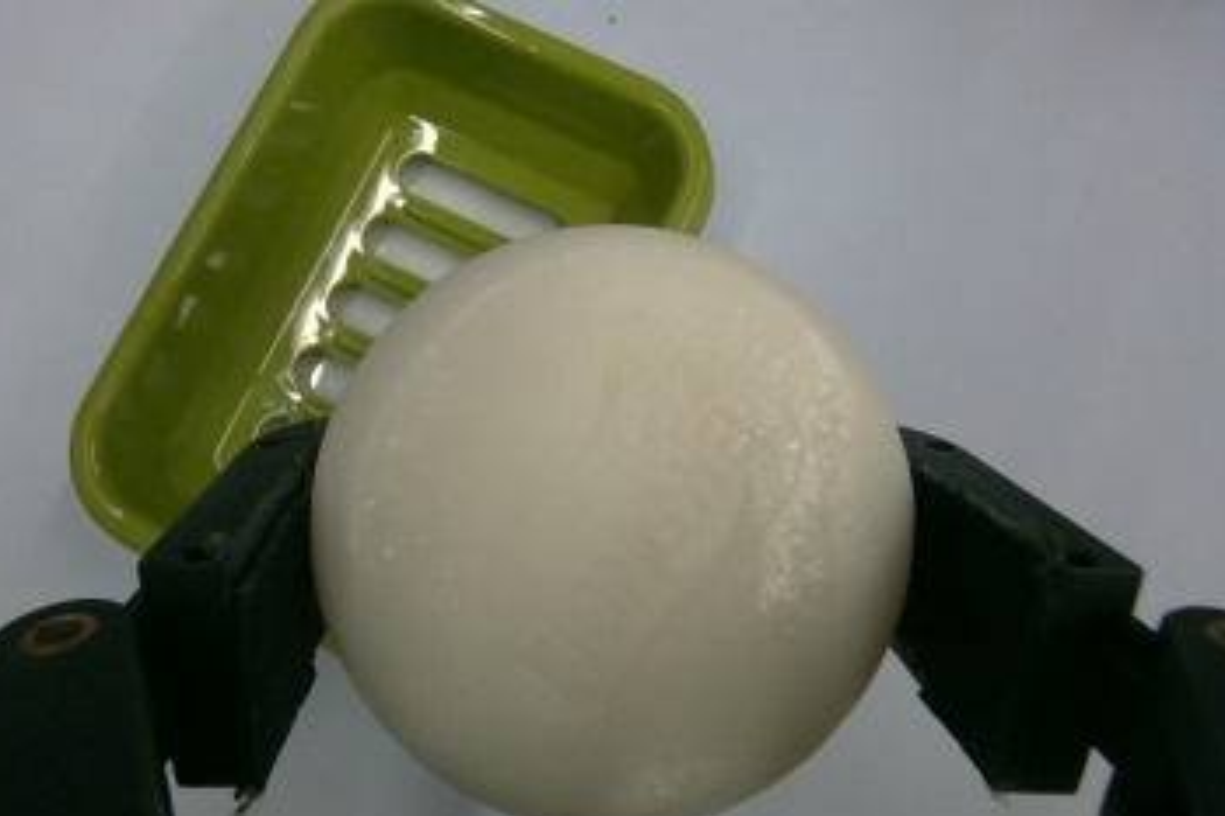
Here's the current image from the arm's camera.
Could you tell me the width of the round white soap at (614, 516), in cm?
About 6.0 centimeters across.
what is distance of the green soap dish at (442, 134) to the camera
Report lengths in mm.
About 185 millimeters.
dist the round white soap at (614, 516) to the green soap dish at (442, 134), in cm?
They're about 14.0 centimeters apart.
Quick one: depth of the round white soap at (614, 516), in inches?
About 2.9 inches from the camera.
